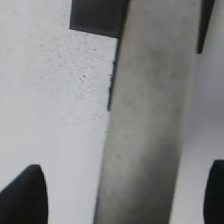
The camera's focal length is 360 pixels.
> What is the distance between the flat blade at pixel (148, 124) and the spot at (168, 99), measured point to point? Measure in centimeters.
0.7 centimeters
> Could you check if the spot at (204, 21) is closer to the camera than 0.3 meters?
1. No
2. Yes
2.
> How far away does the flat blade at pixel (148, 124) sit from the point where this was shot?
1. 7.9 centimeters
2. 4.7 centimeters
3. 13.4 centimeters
1.
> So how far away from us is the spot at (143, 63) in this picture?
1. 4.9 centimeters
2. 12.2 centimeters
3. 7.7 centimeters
3.
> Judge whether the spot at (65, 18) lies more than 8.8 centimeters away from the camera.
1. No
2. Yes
2.
